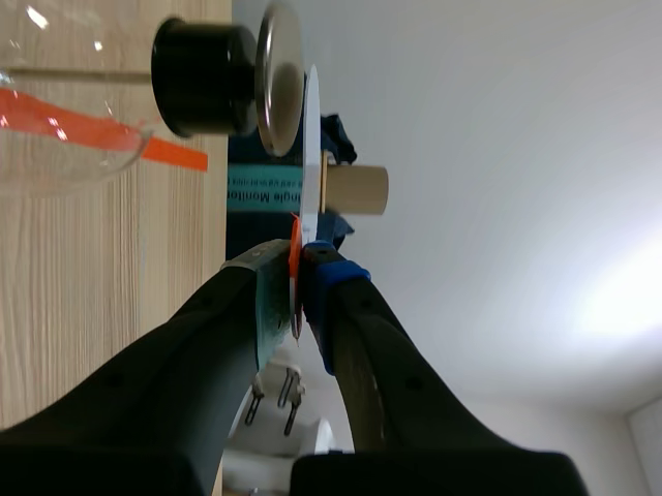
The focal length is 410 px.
The picture puts the spot at (428, 234) at a depth of 1363 millimetres.
Comparing the spot at (594, 185) and the spot at (82, 95), the smaller distance from the camera belongs to the spot at (82, 95).
The spot at (269, 434) has a depth from the camera of 2435 millimetres.
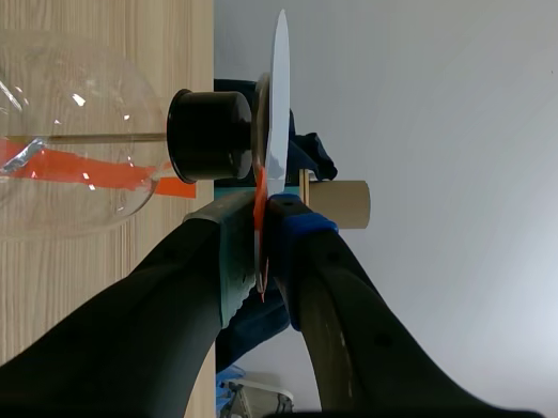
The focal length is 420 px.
The picture puts the spot at (373, 366) at a depth of 61 millimetres.
Comparing the spot at (411, 383) and the spot at (442, 353), the smaller distance from the camera belongs to the spot at (411, 383).
The spot at (139, 305) has a depth from the camera of 73 millimetres.
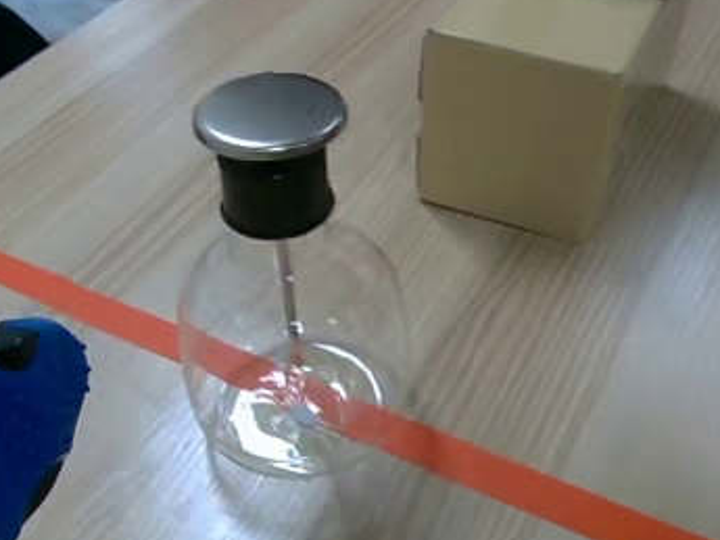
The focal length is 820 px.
The picture puts the electroscope at pixel (289, 328) at a depth of 297 millimetres.
Comparing the spot at (347, 163) and the spot at (124, 36), the smaller distance from the camera belongs to the spot at (347, 163).
The spot at (460, 213) has a depth from the camera of 459 millimetres.
